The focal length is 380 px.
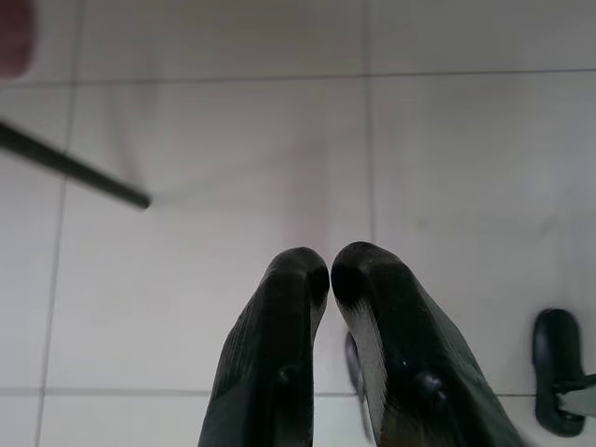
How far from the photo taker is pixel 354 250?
3.59 inches

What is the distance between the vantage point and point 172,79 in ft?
2.835

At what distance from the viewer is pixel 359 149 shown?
29.98 inches

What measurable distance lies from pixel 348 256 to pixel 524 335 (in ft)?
2.308

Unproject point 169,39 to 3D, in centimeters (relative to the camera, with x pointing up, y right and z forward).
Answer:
(43.2, -31.5, 88.3)

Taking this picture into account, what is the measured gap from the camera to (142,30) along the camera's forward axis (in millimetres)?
886

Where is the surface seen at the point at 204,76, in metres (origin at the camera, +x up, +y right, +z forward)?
(0.337, -0.226, 0.864)

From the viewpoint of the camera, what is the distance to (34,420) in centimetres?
68.0

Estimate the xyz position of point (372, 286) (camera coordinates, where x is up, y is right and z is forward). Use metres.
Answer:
(-0.012, 0.014, 0.075)

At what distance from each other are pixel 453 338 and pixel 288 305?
0.029m

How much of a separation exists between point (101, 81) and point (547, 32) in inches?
40.72

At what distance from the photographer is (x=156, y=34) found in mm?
884

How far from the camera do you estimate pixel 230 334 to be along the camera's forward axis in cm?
7.0

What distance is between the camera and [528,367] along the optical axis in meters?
0.643

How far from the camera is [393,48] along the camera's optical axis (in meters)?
0.842

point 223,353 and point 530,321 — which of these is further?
point 530,321

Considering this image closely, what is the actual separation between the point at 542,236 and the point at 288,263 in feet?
2.682

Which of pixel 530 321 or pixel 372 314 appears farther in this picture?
pixel 530 321
